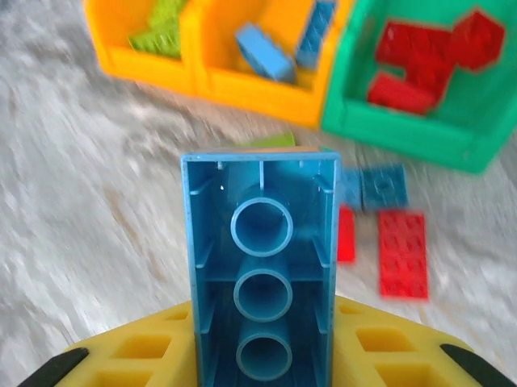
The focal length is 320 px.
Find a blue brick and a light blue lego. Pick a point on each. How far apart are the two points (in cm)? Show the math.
Blue brick: pixel (349, 191), depth ≈ 24.7 cm
Light blue lego: pixel (384, 191), depth ≈ 23.9 cm
Difference in the image plane ≈ 2.5 cm
Depth difference = 24.7 - 23.9 = 0.8 cm
Distance = √(difference in the image plane² + depth difference²) = √(2.5² + 0.8²) = 2.6 cm
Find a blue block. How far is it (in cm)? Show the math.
Location: (289, 285)
Edges: (189, 267), (335, 267)
Apparent span = 335 - 189 = 146 px
Physical span ≈ 3.1 cm
Distance from the camera = focal length × physical span / apparent span = 320 × 3.1 / 146 = 6.8 cm
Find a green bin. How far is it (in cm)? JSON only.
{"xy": [458, 140], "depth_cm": 21.4}
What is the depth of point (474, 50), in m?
0.230
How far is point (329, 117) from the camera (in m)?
0.243
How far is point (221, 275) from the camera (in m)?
0.076
